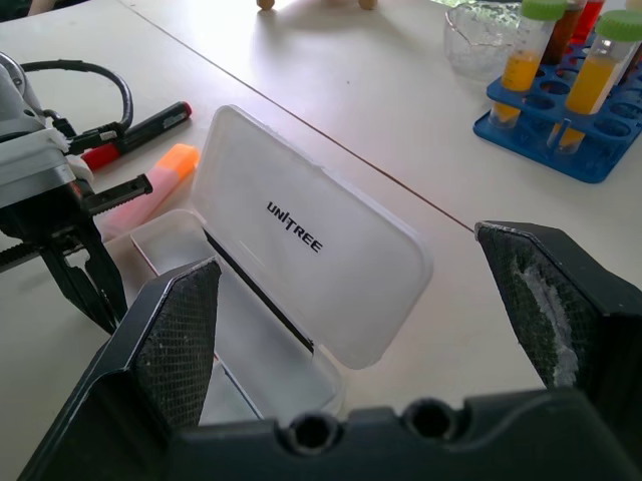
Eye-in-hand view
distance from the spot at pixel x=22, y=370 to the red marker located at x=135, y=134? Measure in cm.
Just about 23.6cm.

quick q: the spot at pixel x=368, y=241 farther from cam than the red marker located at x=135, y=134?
no

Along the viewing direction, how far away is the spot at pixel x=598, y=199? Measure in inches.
About 14.7in from the camera.

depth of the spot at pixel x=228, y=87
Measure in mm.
470mm.

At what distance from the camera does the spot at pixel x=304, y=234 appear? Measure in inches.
9.9in, roughly.

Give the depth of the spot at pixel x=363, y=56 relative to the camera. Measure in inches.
Roughly 21.5in.

